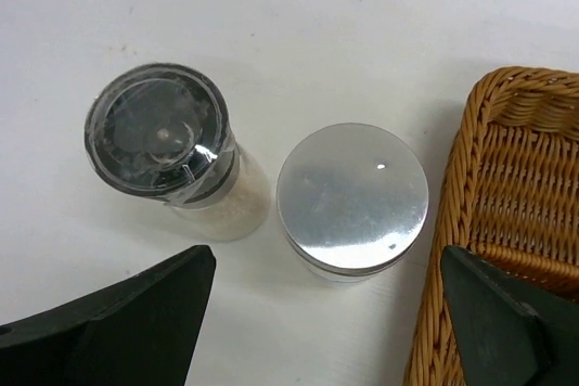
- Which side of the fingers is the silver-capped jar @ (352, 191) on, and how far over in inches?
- right 0.4 in
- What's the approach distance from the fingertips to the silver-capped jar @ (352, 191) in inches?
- 0.9 in
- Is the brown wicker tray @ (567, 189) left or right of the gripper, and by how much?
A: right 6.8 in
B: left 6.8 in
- A: right 6.8 in
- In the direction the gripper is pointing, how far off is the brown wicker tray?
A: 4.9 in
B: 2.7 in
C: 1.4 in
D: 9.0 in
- A: 4.9 in
